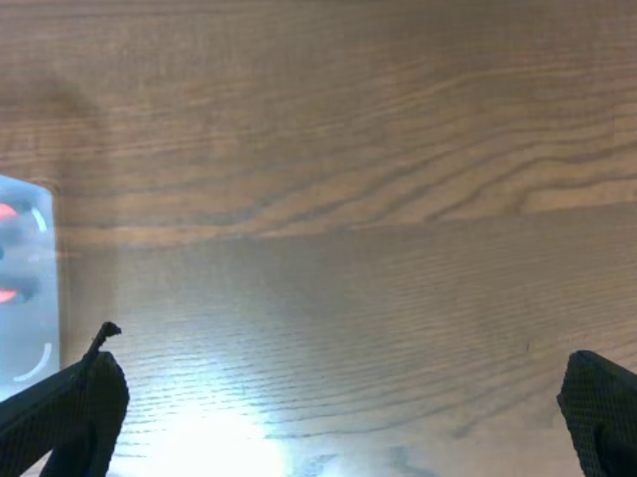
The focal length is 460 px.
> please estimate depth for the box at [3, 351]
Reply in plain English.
From the lens, the box at [3, 351] is about 29 centimeters away.
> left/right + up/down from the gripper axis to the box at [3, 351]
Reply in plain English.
The in-plane displacement from the gripper axis to the box at [3, 351] amounts to 22 centimeters left and 13 centimeters down.
